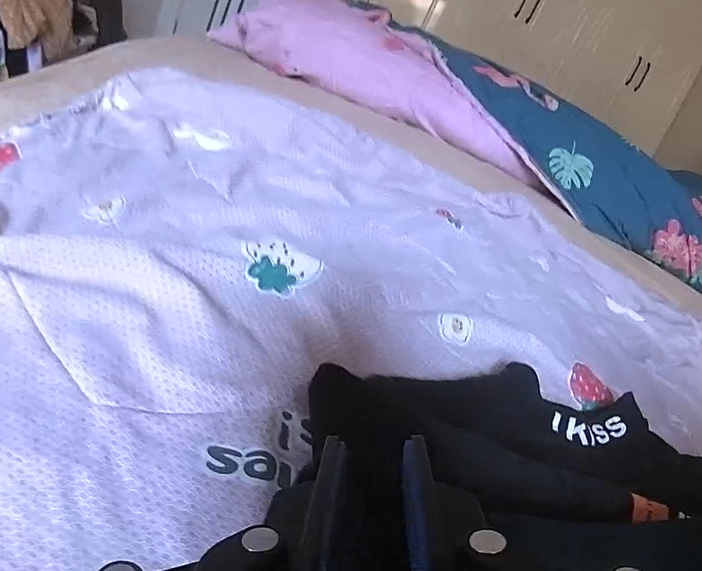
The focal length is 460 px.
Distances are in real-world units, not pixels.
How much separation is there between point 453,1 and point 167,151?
2.357m

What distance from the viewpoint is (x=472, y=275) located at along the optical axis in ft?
1.525

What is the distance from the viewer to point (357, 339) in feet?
1.028

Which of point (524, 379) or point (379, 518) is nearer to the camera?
point (379, 518)

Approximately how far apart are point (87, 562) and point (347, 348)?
8.10 inches

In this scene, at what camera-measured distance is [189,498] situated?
17.8cm

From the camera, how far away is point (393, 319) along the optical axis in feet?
1.138

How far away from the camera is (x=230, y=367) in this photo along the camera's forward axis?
246mm

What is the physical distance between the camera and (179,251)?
288 millimetres

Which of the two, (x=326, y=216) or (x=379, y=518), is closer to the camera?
(x=379, y=518)

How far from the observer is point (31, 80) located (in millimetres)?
527

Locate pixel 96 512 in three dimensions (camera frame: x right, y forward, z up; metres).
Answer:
(-0.108, 0.154, -0.090)

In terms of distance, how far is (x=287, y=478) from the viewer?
207 mm

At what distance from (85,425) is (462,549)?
0.188 m

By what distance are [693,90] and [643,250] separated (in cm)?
223.5

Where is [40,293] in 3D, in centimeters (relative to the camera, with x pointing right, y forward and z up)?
(-17.9, 22.3, 0.1)

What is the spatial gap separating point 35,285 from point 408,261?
1.035ft

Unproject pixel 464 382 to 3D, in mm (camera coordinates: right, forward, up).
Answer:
(77, 302, -65)

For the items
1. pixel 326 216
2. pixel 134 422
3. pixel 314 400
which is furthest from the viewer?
pixel 326 216

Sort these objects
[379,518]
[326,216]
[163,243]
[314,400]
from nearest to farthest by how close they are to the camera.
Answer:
[379,518] → [314,400] → [163,243] → [326,216]

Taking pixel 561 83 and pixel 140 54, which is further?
pixel 561 83

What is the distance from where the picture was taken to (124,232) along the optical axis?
29.8cm

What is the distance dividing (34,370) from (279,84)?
90.0cm
